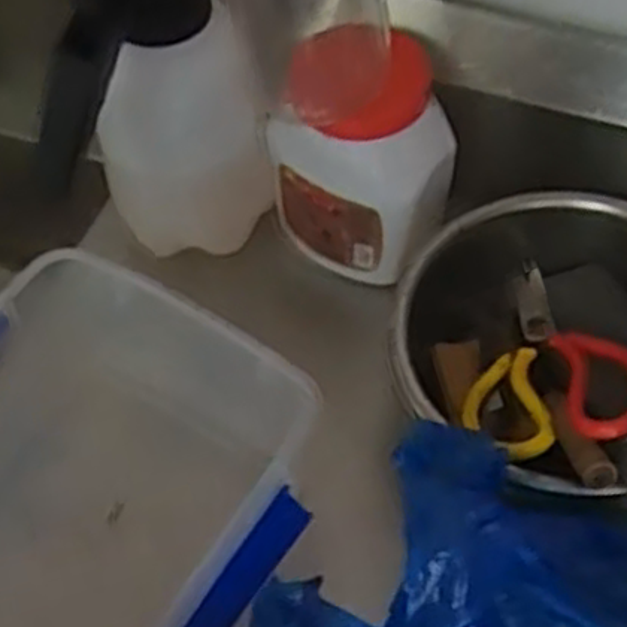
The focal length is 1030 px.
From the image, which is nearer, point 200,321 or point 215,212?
point 200,321

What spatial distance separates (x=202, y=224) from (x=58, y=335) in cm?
14.9

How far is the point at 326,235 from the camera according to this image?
78.5 centimetres

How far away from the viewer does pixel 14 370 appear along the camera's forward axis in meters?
0.753

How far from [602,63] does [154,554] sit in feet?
1.564

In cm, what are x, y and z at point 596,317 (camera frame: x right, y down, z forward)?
(19.8, 0.3, 72.1)

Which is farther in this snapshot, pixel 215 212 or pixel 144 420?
pixel 215 212

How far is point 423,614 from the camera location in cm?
48.7

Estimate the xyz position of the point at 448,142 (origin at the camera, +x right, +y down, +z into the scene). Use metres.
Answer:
(0.095, -0.119, 0.732)

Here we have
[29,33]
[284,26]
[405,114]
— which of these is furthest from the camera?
[29,33]

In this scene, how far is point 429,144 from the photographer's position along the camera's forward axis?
2.339ft

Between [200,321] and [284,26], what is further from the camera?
[284,26]

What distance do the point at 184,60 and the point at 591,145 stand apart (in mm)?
356

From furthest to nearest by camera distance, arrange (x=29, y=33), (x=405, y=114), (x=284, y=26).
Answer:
(x=29, y=33) → (x=284, y=26) → (x=405, y=114)

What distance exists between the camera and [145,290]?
2.332ft

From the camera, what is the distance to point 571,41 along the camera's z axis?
75.5 cm

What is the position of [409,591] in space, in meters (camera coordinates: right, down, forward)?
(0.046, 0.133, 0.483)

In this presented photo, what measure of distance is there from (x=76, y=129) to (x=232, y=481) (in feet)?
0.841

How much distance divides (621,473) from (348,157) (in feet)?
0.922

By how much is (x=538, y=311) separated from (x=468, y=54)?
0.647 ft

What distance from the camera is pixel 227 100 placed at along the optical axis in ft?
2.401

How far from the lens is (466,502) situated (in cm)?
50.6

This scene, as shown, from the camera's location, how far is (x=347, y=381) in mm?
760
